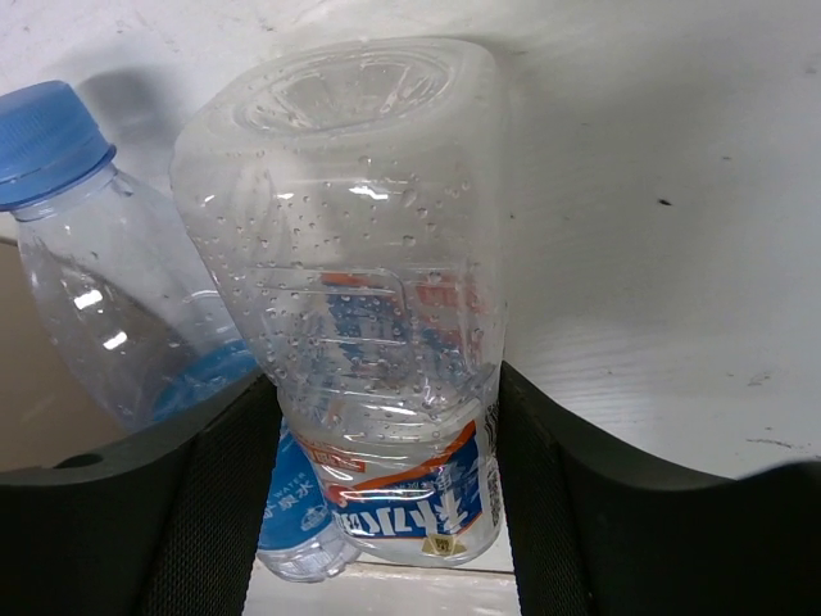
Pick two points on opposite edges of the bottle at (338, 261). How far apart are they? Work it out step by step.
Real size ≈ 12.5 cm
Edge pixels: (337, 519), (339, 44)
Size in the image = sqrt((339 - 337)^2 + (519 - 44)^2) = 475 px
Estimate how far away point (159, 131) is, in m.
0.155
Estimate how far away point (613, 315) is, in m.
0.165
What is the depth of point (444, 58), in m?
0.113
